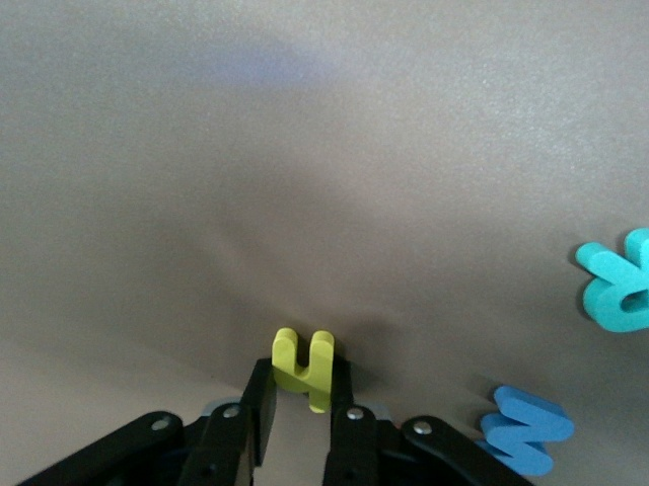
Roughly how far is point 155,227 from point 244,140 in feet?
0.149

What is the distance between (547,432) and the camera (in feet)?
0.499

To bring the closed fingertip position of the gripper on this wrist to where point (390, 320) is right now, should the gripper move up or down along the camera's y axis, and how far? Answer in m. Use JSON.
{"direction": "up", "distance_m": 0.035}

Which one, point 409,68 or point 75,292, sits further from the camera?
point 75,292

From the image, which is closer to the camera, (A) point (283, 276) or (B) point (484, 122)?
(B) point (484, 122)

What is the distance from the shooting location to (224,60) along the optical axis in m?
0.119

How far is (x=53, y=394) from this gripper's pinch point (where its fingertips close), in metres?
0.107

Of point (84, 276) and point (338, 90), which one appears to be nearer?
point (338, 90)

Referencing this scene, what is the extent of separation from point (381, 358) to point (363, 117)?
90 mm

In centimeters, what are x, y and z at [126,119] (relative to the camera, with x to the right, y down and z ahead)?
(-6.5, -4.1, 12.7)

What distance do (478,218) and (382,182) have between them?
0.035 metres

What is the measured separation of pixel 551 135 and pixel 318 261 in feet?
0.280

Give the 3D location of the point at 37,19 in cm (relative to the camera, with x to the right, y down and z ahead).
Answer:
(-8.8, -6.9, 11.8)

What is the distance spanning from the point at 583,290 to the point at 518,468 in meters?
0.079

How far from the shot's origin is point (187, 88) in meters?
0.123

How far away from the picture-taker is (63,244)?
14.3 centimetres

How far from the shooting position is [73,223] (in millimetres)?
140

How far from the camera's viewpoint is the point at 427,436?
0.105 metres

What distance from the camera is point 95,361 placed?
160 mm

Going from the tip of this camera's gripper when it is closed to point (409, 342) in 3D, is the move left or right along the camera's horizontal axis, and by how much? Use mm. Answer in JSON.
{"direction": "right", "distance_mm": 41}

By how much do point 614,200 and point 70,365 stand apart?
0.213 meters

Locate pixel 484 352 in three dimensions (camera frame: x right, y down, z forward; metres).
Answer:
(0.060, 0.040, 0.150)

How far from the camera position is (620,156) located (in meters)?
0.123

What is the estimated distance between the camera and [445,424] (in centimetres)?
11.2

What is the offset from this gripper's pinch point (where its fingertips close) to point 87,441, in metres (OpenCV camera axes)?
(-0.097, 0.025, 0.010)
